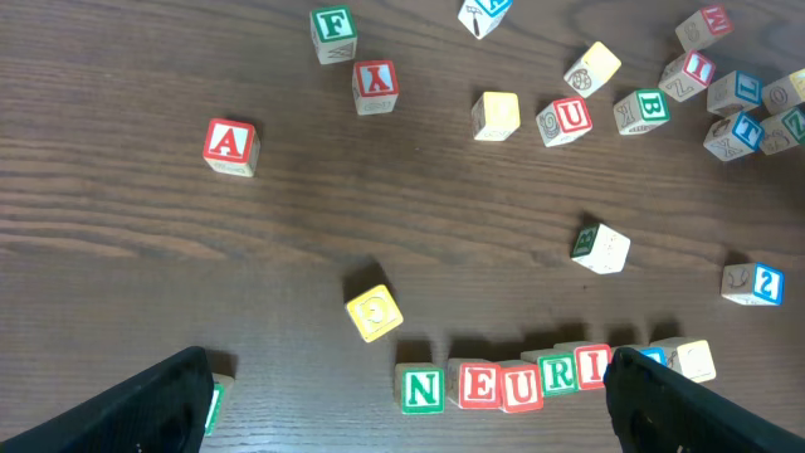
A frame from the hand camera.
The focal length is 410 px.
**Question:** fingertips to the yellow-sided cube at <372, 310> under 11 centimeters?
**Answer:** no

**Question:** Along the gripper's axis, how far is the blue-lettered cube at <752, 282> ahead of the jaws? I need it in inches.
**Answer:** around 9 inches

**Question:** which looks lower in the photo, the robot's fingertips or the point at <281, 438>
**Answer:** the point at <281, 438>

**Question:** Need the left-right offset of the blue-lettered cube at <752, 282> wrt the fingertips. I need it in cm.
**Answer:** 30 centimeters right

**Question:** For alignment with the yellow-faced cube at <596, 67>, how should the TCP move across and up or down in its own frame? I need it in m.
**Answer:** 0.17 meters right; 0.04 meters up

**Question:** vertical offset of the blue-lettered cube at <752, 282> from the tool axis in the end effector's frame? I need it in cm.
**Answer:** 12 centimeters down

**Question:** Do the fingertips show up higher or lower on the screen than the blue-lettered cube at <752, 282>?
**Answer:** lower

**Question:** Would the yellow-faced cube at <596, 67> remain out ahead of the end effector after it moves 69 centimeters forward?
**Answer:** no

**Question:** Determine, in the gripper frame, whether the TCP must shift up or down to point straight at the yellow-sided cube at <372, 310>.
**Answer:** down

